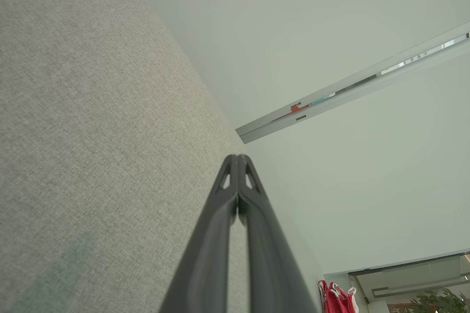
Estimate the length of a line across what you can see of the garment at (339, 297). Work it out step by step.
Physical size ≈ 7.5 cm
Opposite edges: (321, 297), (353, 297)
Size in pixels = 353 - 321 = 32 px
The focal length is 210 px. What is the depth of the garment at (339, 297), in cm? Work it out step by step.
Distance = focal length * physical size / size in pixels = 210 * 7.5 / 32 = 49.2 cm
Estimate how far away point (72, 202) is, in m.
0.14
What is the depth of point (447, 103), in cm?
63.6
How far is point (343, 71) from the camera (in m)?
0.64
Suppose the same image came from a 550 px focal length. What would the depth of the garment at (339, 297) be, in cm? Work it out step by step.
Distance = focal length * physical size / size in pixels = 550 * 7.5 / 32 = 128.9 cm
